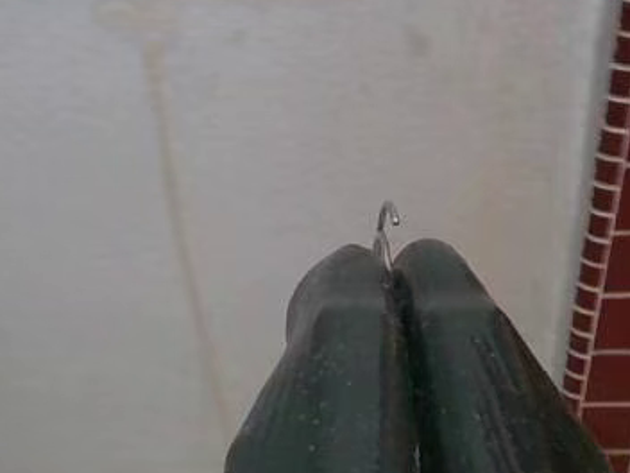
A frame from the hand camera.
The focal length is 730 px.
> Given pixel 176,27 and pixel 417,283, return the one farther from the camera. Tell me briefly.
Pixel 176,27 is further.
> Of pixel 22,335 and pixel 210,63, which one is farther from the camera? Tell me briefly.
I think pixel 22,335.
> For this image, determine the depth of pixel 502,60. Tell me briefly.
I'd say 18.7 inches.
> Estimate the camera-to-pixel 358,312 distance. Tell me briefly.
Close to 2.9 inches.
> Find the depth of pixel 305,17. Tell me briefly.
Approximately 18.6 inches.
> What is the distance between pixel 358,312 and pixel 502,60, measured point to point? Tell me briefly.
It comes to 17.2 inches.
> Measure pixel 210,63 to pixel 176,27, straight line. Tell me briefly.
Just about 1.3 inches.
